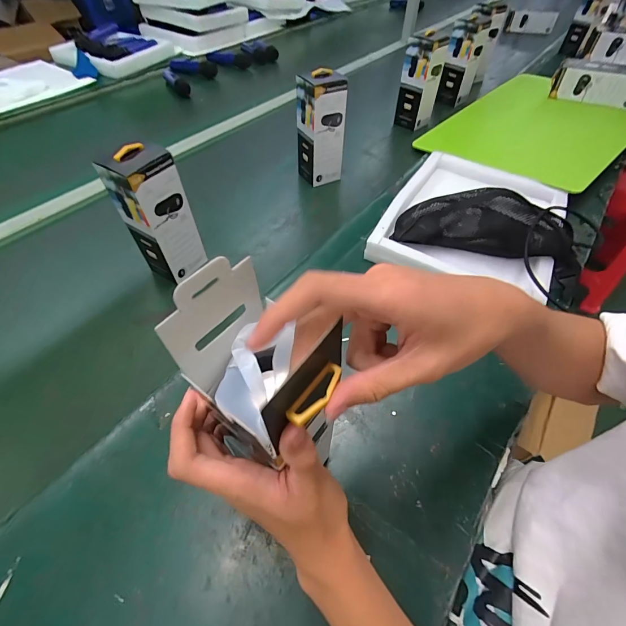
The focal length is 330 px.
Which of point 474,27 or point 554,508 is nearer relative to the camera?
point 554,508

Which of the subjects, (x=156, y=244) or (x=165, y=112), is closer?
(x=156, y=244)

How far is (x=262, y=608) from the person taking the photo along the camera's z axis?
1.024 feet

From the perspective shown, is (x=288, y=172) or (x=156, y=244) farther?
(x=288, y=172)

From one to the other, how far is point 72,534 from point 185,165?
0.89 m

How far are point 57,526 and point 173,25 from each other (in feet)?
6.82

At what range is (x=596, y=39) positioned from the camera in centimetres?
111.1

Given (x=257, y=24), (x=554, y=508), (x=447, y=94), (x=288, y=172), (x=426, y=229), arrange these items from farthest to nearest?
(x=257, y=24)
(x=447, y=94)
(x=288, y=172)
(x=426, y=229)
(x=554, y=508)

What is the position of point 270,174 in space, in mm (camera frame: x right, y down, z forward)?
(-120, -395, 950)

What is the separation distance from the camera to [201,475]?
0.22m

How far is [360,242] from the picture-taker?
633mm

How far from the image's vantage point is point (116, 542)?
13.56 inches

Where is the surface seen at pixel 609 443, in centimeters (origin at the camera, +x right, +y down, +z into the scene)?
(27.5, 12.1, 31.0)

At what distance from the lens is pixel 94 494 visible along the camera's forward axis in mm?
371

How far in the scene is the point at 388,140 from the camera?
914mm

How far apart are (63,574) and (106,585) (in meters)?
0.05

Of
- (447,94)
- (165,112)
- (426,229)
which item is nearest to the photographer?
(426,229)

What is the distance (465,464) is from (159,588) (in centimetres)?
34.6

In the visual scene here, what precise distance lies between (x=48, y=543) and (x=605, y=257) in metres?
1.85

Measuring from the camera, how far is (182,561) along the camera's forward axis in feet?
1.10

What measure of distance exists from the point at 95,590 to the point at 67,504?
9.4cm

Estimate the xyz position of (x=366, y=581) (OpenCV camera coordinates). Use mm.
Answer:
(40, 197, 246)

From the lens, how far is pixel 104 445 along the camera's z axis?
39.9 centimetres
